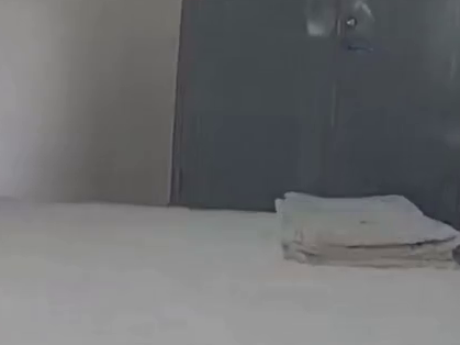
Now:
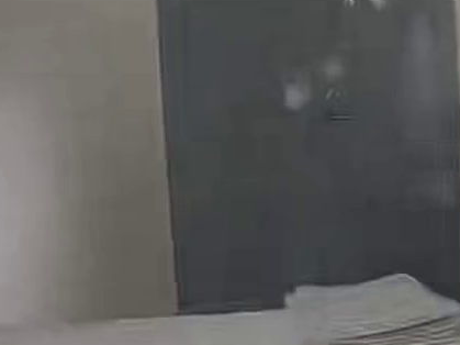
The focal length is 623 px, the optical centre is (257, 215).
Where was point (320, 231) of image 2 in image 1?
[323, 160]
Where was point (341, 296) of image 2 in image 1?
[333, 207]
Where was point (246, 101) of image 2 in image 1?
[267, 19]
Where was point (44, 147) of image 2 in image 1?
[57, 40]
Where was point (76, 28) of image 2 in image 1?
out of view
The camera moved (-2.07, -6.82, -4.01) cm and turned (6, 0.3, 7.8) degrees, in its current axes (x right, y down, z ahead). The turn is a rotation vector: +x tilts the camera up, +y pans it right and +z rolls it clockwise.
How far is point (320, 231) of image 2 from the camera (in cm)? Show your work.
In image 1: (323, 160)
Lens distortion: small
Corrected for the turn = (323, 160) rotated by (-6, -0.3, -7.8) degrees = (316, 217)
Shift in y = 217 - 231 = -14 px
Pixels from centre = 217 - 215 = 2 px
Depth = (focal length * move down - pixels from centre * move ahead) / shift = (623 * (-6.82) - 2 * (-4.01)) / (-14) = (-4248.86 - (-8.02)) / (-14) = -4240.84 / (-14) = 302.9 cm
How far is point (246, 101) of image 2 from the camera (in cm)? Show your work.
In image 1: (267, 19)
Lens distortion: too large to triangulate
Depth ≈ 287.6 cm
